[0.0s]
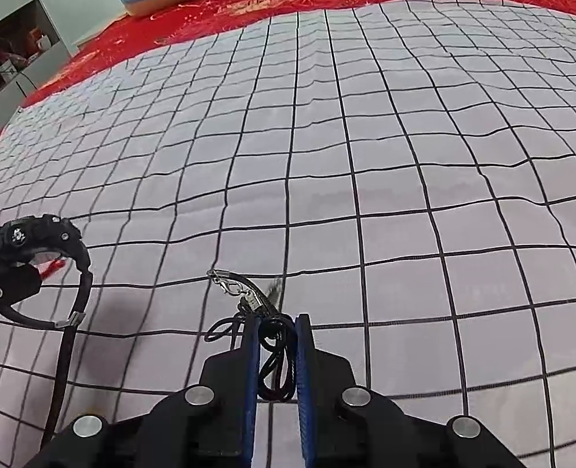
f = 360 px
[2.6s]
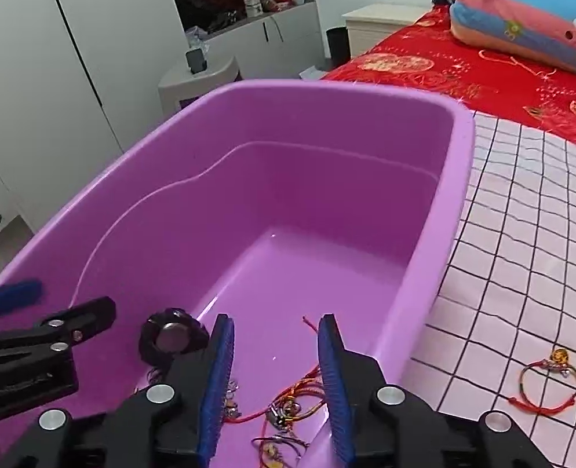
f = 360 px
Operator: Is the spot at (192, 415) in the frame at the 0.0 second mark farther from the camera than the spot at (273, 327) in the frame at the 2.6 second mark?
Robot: no
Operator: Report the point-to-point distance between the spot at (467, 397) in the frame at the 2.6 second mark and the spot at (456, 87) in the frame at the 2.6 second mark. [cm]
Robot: 66.6 centimetres
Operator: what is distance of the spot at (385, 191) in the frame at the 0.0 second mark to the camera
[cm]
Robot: 23.2 centimetres
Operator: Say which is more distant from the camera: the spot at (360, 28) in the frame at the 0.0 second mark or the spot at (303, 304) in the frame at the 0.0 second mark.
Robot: the spot at (360, 28) in the frame at the 0.0 second mark
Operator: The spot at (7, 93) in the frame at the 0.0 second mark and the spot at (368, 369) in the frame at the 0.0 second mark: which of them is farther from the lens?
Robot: the spot at (7, 93) in the frame at the 0.0 second mark
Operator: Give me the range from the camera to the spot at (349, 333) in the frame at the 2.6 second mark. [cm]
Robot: 32.3 centimetres
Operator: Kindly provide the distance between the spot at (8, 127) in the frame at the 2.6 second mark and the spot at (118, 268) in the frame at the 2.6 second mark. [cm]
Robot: 120.3 centimetres
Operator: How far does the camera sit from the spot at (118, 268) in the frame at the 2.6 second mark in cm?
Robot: 27.9 centimetres
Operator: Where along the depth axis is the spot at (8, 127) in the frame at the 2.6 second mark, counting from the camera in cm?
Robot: 97.3 centimetres
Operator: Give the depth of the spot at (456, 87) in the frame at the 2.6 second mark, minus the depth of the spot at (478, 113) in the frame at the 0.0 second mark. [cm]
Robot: 41.3 centimetres
